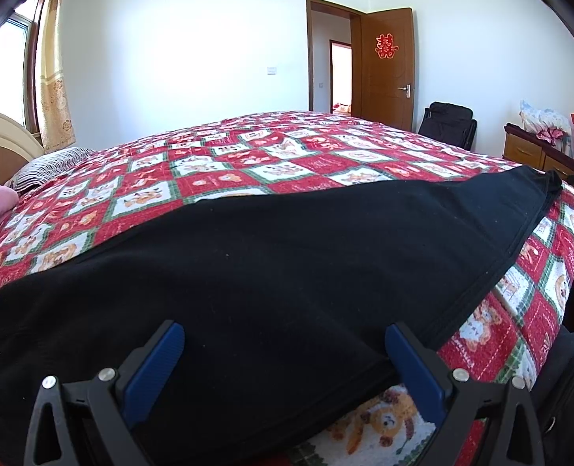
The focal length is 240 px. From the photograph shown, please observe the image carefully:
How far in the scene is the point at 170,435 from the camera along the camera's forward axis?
6.1cm

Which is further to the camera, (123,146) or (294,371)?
(123,146)

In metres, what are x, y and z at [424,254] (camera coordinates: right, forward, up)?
(0.097, 0.151, -0.013)

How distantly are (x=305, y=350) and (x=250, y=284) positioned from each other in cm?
4.3

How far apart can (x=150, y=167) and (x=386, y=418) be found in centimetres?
49.5

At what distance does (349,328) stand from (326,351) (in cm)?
1.8

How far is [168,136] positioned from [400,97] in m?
2.46

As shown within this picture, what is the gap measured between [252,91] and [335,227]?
2483 mm

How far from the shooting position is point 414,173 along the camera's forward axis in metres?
0.32

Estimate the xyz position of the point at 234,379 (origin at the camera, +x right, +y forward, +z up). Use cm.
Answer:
(-2.1, 8.2, -5.8)

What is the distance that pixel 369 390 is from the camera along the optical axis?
0.08 m

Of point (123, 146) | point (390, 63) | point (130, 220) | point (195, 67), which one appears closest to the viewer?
point (130, 220)

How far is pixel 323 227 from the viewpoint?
0.16 meters

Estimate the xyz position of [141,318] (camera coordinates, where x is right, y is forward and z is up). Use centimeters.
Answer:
(-7.3, 9.9, -4.1)

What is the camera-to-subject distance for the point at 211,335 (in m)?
0.10

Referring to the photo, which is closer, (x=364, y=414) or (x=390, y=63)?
(x=364, y=414)

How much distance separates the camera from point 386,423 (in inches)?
3.07

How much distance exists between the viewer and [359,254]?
0.14m

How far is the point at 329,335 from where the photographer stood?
0.10m

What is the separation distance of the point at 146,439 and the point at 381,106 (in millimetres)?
3150

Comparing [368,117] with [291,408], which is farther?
[368,117]

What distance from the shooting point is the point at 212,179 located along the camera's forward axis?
301mm

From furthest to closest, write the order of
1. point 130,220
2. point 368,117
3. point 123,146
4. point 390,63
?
point 368,117, point 390,63, point 123,146, point 130,220
